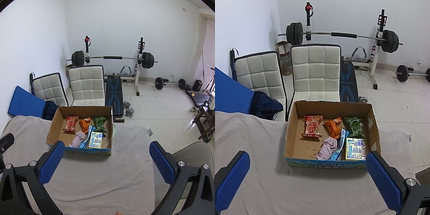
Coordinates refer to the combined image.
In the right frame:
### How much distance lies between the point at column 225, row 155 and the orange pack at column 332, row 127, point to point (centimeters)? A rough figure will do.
53 cm

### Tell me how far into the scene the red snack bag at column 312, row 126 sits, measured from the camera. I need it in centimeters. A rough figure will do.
64 cm

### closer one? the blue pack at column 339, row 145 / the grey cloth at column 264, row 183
the grey cloth

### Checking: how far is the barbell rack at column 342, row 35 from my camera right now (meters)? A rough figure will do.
1.74 m

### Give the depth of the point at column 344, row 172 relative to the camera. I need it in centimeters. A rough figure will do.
53 cm

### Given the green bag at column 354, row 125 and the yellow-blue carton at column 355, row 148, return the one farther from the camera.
the green bag

